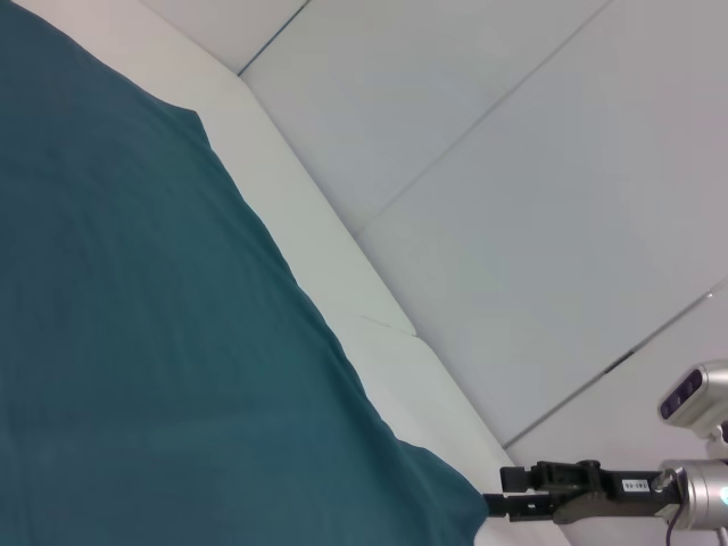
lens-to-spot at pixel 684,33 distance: 883 mm.
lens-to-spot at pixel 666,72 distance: 885 mm.
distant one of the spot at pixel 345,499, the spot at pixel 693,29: The spot at pixel 693,29.
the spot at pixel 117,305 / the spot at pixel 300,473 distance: 154 mm.
